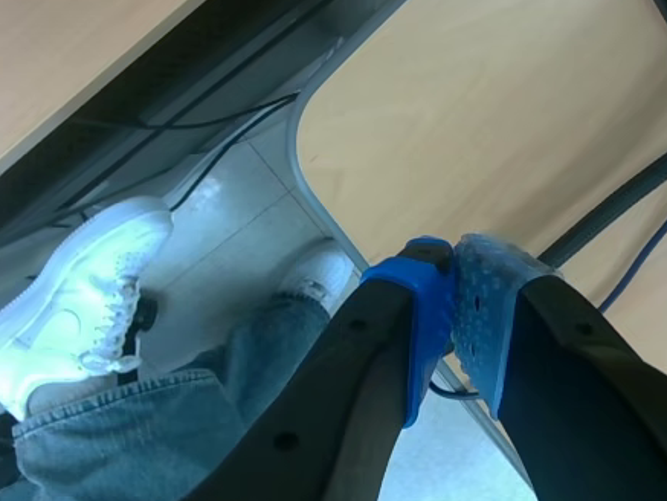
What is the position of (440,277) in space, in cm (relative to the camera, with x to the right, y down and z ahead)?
(2.1, 0.5, 11.6)

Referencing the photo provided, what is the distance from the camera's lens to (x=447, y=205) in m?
0.379

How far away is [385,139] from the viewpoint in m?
0.372

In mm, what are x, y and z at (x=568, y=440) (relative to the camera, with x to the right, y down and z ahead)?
(35, 28, 86)

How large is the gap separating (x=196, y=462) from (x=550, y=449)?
26.56 inches

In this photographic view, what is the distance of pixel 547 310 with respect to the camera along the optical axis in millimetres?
94

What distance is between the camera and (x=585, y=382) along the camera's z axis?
0.080 meters

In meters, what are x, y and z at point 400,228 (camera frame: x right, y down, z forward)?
(0.044, -0.014, 0.386)

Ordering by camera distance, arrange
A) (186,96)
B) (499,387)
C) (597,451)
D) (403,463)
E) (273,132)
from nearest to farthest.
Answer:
(597,451)
(499,387)
(186,96)
(273,132)
(403,463)

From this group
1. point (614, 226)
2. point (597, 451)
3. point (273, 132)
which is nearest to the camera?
point (597, 451)

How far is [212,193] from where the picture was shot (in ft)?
3.862

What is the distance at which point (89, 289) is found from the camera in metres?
0.694

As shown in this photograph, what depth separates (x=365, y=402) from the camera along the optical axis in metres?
0.081

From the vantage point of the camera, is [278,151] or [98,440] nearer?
[98,440]

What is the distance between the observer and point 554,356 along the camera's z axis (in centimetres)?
8.8

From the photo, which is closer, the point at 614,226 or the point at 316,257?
the point at 614,226

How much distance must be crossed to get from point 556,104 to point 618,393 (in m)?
0.319

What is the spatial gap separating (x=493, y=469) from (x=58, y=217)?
0.998m

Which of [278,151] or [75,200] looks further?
[278,151]

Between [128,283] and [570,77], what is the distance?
0.542m

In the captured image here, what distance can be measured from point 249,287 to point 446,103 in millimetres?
910

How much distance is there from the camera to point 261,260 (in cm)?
120.7

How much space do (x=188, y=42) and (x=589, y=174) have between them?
0.343 meters
